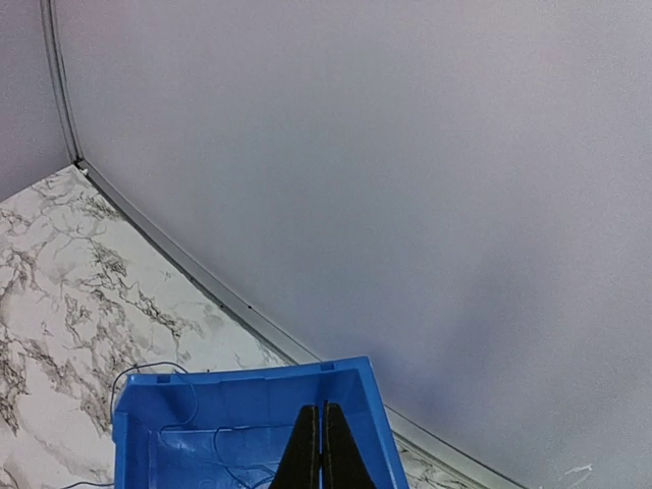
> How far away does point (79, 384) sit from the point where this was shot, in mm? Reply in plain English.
Point (79, 384) is at a depth of 330 mm.
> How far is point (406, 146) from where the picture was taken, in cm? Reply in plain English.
Seen from the camera, point (406, 146) lies at a depth of 20.9 cm.
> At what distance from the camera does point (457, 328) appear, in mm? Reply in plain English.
Measured from the camera, point (457, 328) is 252 mm away.
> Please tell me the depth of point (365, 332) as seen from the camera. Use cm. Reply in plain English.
The depth of point (365, 332) is 32.7 cm.
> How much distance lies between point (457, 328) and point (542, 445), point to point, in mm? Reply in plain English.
The distance separating point (457, 328) and point (542, 445) is roughly 162 mm.
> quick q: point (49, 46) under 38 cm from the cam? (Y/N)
N
